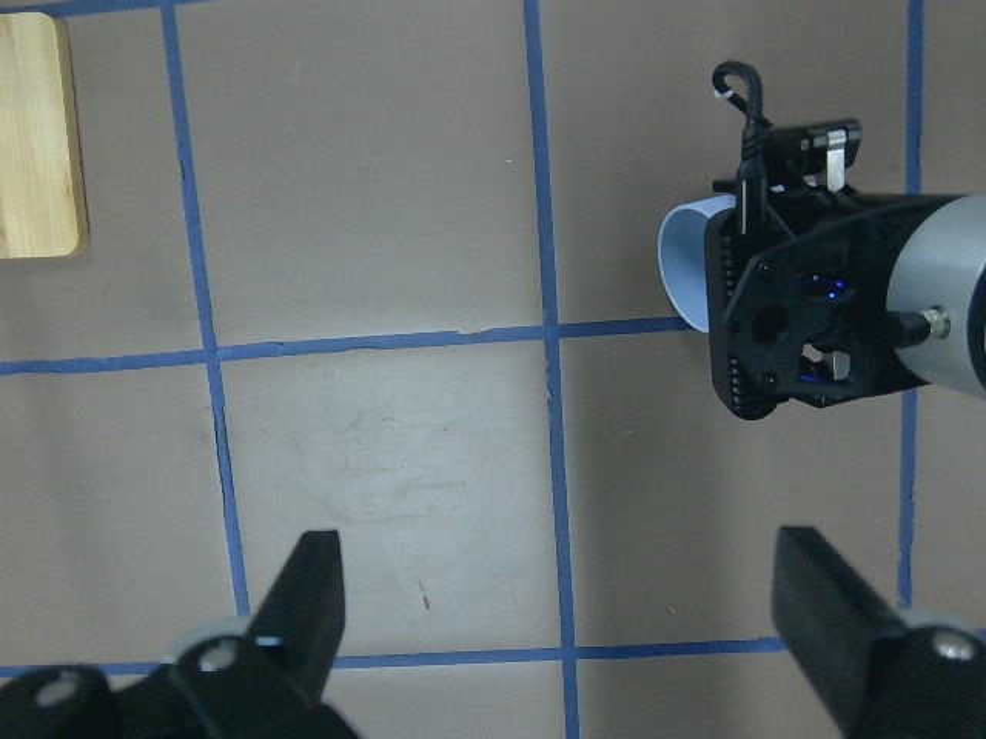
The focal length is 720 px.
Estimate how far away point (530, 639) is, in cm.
52.4
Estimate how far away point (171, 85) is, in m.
0.476
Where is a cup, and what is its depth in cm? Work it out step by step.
Pixel: (684, 256)
Endpoints: (677, 311), (700, 201)
Apparent size = √((700 - 677)² + (311 - 201)²) = 112 px
True size ≈ 7.0 cm
Depth = focal length × true size / apparent size = 720 × 7.0 / 112 = 45.0 cm
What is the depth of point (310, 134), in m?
0.477
